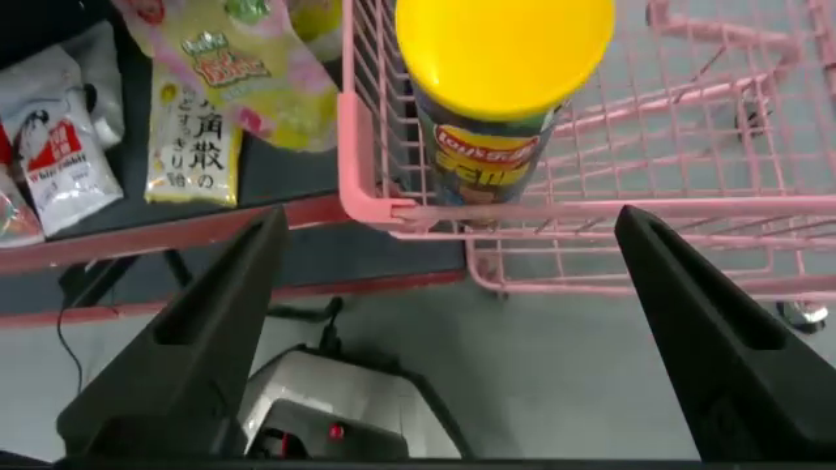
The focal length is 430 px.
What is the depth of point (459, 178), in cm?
20.7
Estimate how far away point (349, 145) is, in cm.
23.7
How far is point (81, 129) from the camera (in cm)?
54.2
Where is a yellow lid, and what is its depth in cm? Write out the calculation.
Location: (500, 54)
Opposite edges: (405, 60), (600, 60)
Size in the image = 600 - 405 = 195 px
Actual size ~ 5.9 cm
Distance from the camera = focal length * actual size / size in the image = 430 * 5.9 / 195 = 13.0 cm
